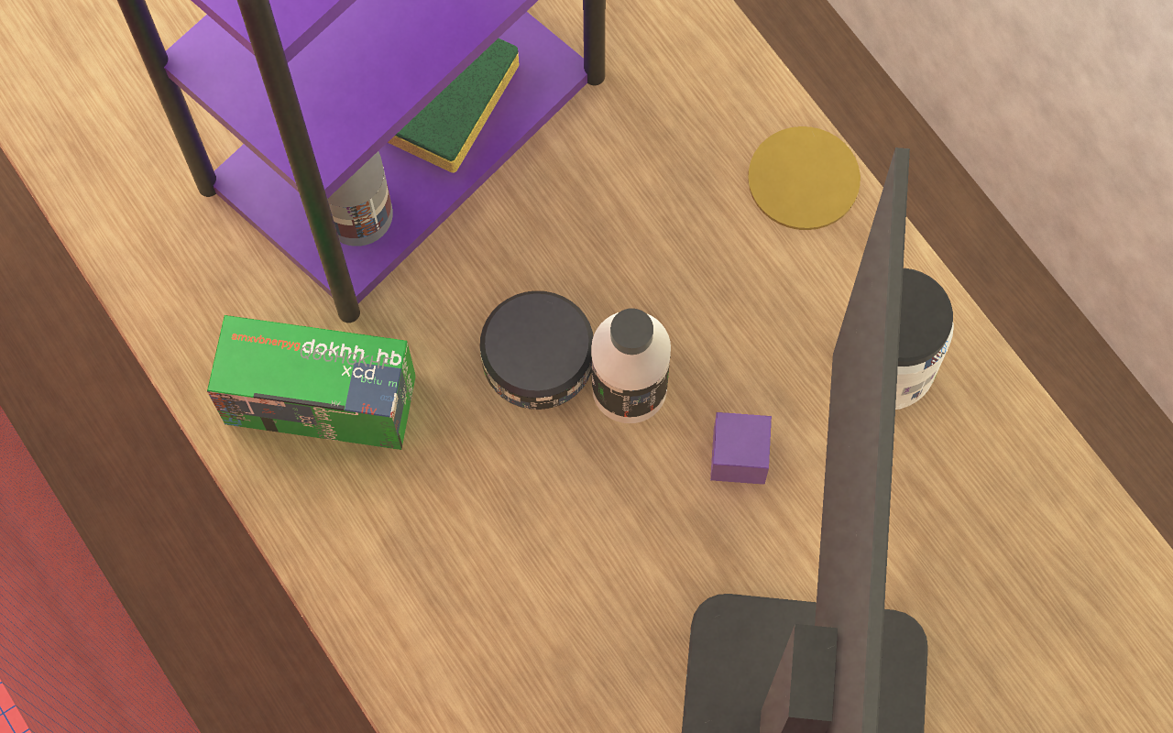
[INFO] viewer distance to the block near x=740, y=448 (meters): 1.50
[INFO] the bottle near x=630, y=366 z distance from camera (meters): 1.46
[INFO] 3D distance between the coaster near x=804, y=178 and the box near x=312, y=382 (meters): 0.42
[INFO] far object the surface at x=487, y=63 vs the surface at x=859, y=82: surface at x=859, y=82
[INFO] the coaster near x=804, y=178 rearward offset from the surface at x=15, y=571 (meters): 0.27
